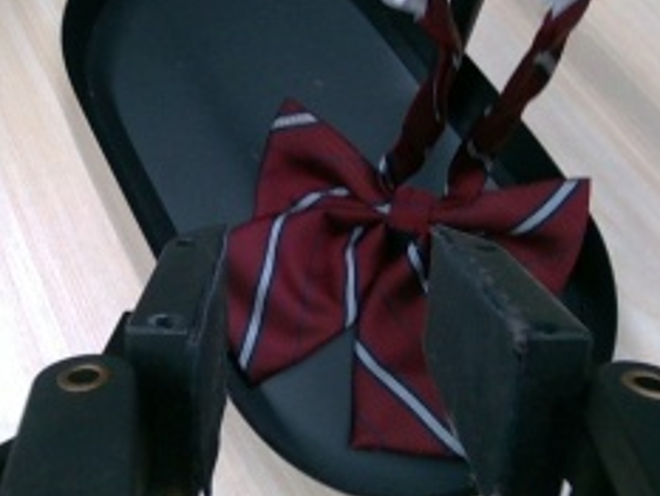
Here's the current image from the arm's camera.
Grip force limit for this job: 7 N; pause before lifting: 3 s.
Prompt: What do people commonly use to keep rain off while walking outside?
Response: An umbrella or raincoat

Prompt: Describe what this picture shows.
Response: A dark red striped bow tie with a neck strap lies in a black tray on a pale wooden surface, between the two jaws of a gripper.

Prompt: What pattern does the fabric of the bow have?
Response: It has diagonal light stripes with dark edges.

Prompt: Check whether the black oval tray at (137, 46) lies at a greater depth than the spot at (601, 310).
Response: yes

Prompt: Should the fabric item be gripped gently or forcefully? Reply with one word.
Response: Gently

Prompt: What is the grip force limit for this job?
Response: The grip force limit is 7 N.

